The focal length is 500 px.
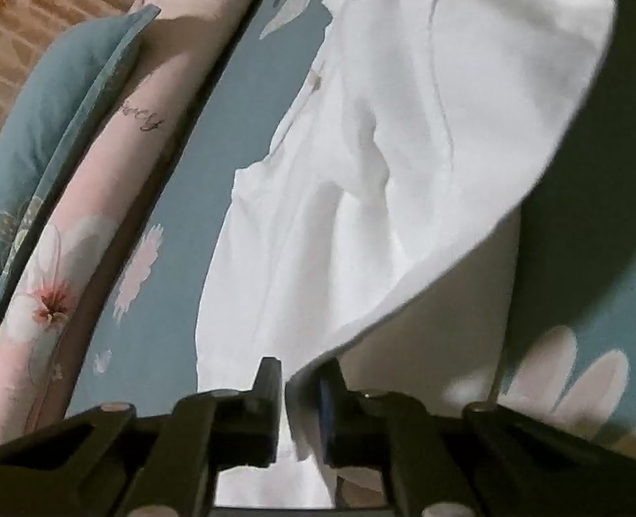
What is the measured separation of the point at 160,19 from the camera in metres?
0.757

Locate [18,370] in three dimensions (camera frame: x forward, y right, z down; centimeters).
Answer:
(71.0, -49.2, 18.6)

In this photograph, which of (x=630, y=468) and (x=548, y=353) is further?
(x=548, y=353)

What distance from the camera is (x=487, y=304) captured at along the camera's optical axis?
0.484 ft

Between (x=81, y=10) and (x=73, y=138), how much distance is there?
1.673 m

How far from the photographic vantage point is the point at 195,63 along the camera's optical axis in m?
0.753

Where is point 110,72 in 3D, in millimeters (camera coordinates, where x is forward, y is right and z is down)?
(702, -322, -291)

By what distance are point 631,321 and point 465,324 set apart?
1.96 inches

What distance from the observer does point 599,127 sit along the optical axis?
14.9 cm

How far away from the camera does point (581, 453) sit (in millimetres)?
70

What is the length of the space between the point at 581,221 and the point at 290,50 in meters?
0.420

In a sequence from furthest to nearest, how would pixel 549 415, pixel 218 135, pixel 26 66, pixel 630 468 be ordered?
pixel 26 66
pixel 218 135
pixel 549 415
pixel 630 468

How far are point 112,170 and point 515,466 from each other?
76.0 cm

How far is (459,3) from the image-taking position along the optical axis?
122 millimetres

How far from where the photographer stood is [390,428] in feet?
0.298

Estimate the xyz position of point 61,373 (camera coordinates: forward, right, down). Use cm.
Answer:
(75.9, -43.4, 19.7)

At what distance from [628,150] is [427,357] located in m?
0.092

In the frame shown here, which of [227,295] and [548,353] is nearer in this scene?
[548,353]

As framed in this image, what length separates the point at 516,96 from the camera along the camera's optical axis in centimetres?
10.8

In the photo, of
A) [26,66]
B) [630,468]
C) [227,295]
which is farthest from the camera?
[26,66]

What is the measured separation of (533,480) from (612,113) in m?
0.135

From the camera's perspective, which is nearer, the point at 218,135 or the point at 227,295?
the point at 227,295

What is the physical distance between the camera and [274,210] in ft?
1.097
